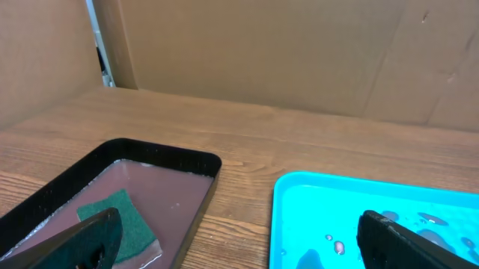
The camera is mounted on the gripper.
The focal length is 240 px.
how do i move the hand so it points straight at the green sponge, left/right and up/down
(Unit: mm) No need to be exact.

101 mm left, 127 mm down

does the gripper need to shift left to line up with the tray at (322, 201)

no

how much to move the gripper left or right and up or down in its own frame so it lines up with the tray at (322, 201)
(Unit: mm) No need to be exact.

113 mm right, 157 mm down

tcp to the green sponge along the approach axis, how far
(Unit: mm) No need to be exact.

roughly 101 mm

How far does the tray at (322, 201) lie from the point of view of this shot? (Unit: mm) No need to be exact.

roughly 335 mm

